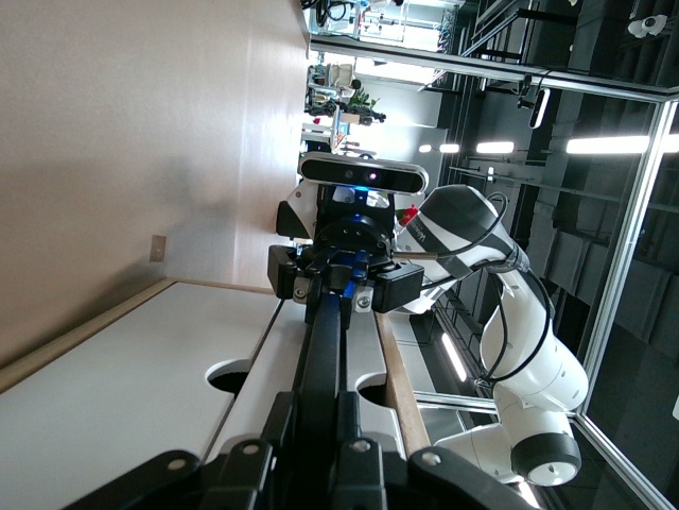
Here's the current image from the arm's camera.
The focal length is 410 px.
more distant: the bar at pixel <324, 351> or the surface at <120, 44>:
the surface at <120, 44>
camera-to-surface at <38, 152> distance:
0.214 meters
camera-nearest of the surface at <171, 118> and the surface at <181, 463>:
the surface at <181, 463>
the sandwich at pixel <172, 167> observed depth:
no sandwich in view
